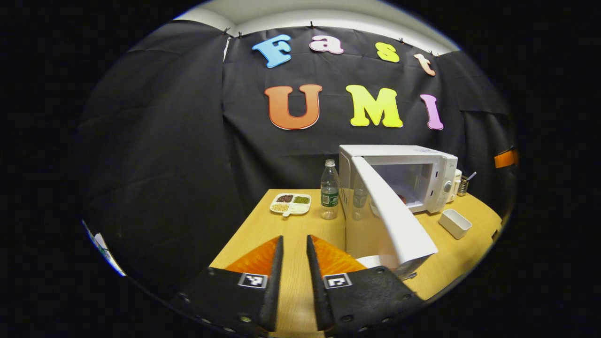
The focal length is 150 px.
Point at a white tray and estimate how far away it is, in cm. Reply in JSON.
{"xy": [297, 208], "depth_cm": 51.4}
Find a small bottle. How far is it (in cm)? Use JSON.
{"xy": [330, 182], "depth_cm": 43.4}
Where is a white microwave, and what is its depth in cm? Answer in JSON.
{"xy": [407, 189], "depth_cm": 47.9}
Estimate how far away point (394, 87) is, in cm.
64.1
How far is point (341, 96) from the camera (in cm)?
68.4
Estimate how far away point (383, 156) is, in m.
0.33
